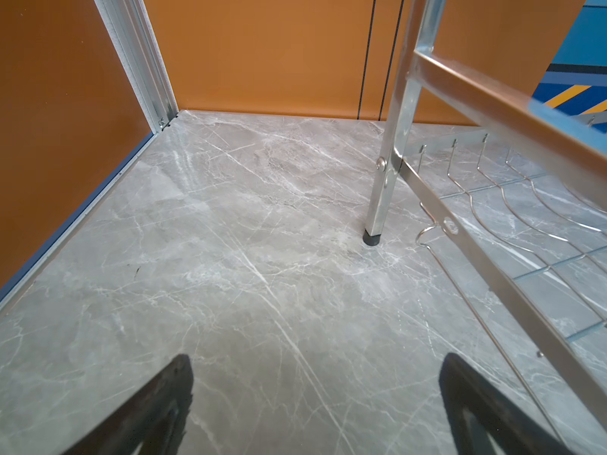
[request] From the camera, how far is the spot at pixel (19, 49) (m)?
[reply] Maybe 0.261 meters.
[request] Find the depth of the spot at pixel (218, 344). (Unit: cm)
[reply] The spot at pixel (218, 344) sits about 18.4 centimeters away.
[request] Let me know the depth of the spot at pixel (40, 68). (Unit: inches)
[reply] Approximately 11.0 inches.
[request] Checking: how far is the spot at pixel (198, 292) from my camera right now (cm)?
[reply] About 20.9 centimeters.
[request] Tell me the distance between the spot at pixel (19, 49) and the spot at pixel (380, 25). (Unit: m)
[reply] Approximately 0.409 meters.
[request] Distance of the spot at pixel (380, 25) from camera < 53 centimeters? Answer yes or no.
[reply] yes
